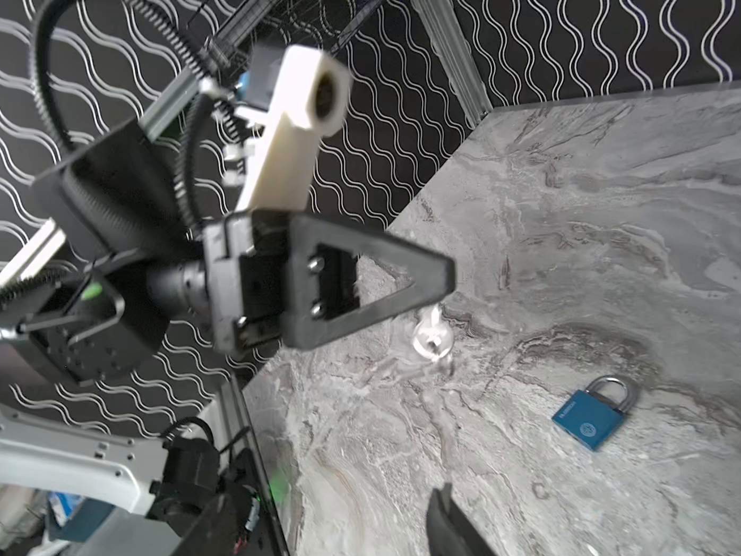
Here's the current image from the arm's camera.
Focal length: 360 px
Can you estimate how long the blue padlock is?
0.063 metres
